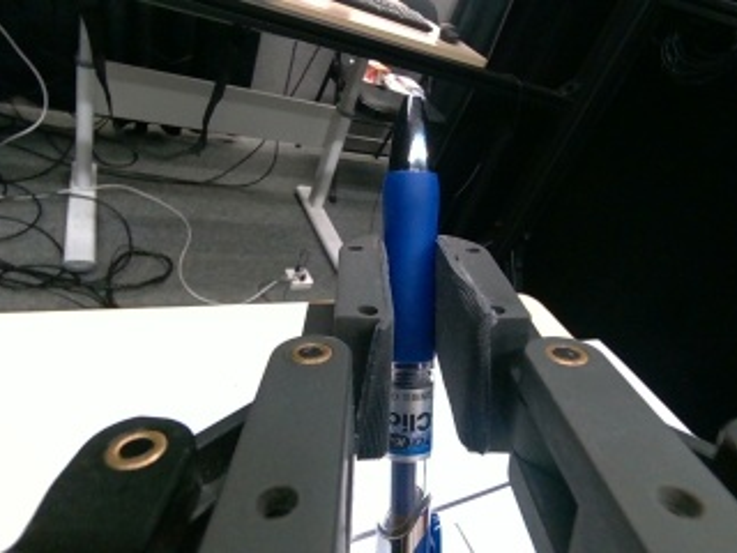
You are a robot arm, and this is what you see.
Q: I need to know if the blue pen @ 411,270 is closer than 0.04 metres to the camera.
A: No
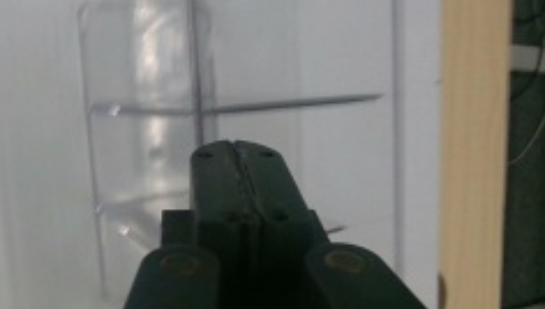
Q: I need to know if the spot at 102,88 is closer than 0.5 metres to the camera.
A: Yes
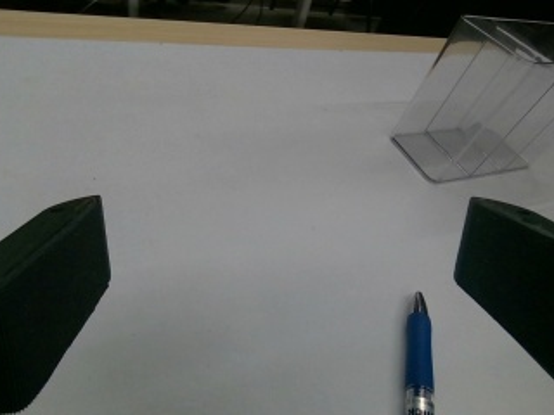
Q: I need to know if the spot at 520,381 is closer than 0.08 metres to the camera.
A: No
